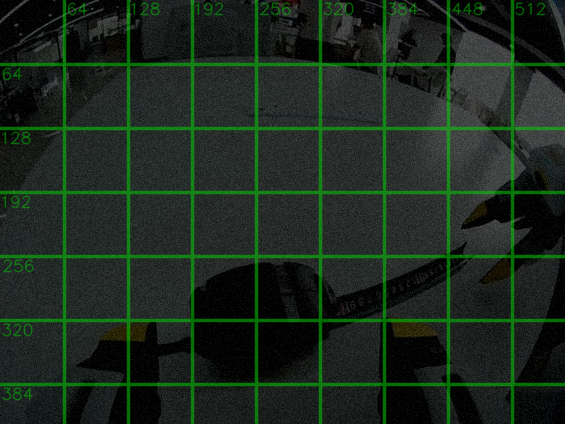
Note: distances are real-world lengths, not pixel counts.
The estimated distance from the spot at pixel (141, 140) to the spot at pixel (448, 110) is 116 cm.
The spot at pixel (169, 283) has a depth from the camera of 17 cm.
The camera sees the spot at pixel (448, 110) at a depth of 78 cm.
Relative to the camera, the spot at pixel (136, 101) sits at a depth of 39 cm.
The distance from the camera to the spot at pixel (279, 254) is 20 cm.
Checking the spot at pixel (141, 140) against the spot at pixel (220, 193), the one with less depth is the spot at pixel (220, 193).
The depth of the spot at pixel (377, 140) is 38 cm.
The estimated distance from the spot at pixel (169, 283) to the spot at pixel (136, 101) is 44 cm.
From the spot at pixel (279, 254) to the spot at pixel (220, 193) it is 9 cm.
